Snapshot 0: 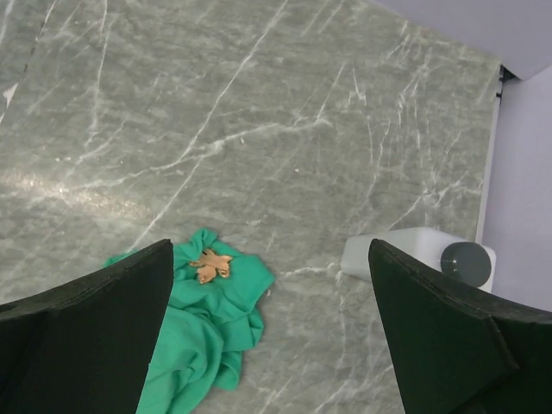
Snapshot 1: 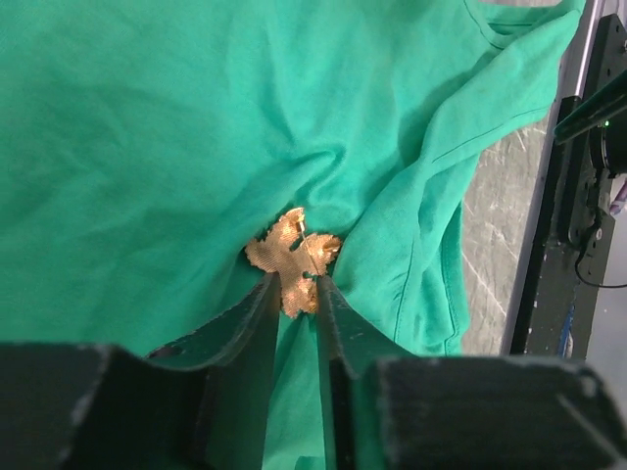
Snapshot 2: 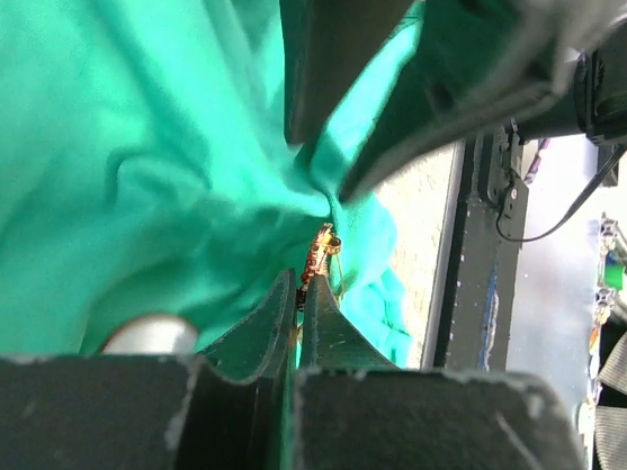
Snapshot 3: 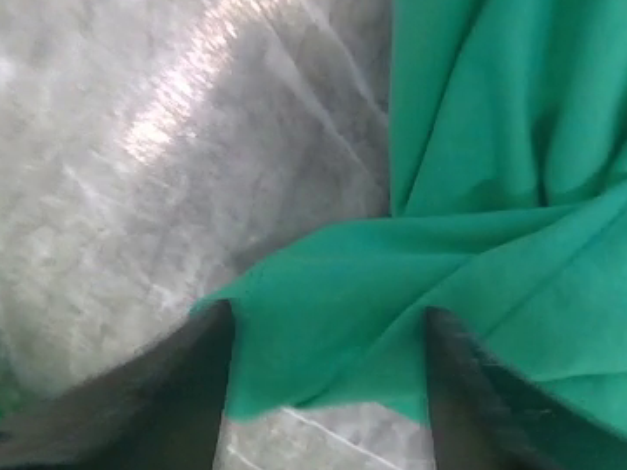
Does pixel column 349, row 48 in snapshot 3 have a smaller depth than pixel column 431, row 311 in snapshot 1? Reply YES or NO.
YES
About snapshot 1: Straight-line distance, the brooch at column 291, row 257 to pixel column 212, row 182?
around 4.4 cm
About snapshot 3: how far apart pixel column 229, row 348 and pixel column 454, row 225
around 5.4 cm
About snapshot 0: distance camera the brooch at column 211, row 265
around 37.0 cm
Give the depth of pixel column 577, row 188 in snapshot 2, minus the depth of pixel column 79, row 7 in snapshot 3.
46.6 cm
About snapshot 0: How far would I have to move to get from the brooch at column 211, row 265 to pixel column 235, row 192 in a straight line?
around 9.0 cm
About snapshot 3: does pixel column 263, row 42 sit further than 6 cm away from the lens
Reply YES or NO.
YES
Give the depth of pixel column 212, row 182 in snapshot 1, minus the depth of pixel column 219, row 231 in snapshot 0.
-25.7 cm
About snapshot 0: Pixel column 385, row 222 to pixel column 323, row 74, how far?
around 21.2 cm
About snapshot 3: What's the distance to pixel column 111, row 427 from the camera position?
around 8.2 cm
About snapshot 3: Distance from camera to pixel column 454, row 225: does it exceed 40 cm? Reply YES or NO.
NO
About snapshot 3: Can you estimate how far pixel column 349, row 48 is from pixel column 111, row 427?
around 10.4 cm
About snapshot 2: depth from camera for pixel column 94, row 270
around 13.4 cm
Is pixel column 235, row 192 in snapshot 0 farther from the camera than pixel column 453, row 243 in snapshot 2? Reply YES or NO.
YES
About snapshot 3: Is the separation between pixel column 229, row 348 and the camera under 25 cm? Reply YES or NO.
YES
